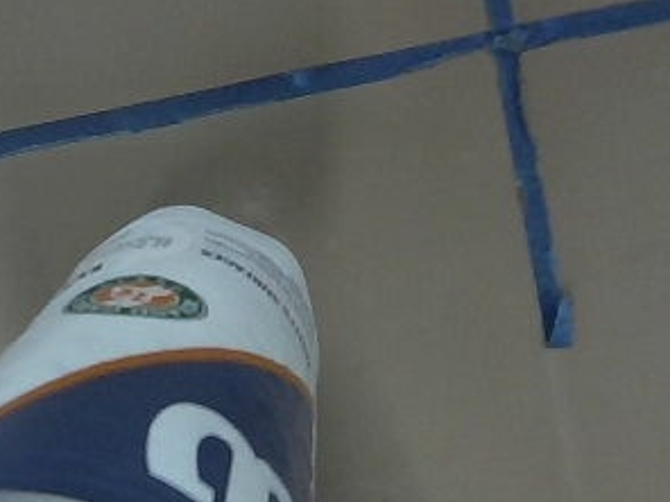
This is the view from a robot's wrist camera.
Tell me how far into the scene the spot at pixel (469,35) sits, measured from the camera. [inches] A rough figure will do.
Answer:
It's roughly 16 in from the lens.
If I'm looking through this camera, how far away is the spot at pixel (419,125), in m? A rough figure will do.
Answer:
I'd estimate 0.40 m.
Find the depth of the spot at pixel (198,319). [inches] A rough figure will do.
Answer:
I'd estimate 8 in.
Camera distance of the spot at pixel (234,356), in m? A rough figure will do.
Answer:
0.20 m, roughly.
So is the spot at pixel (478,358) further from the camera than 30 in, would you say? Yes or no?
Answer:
No
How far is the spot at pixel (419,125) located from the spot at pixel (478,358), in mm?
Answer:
It comes to 91 mm.
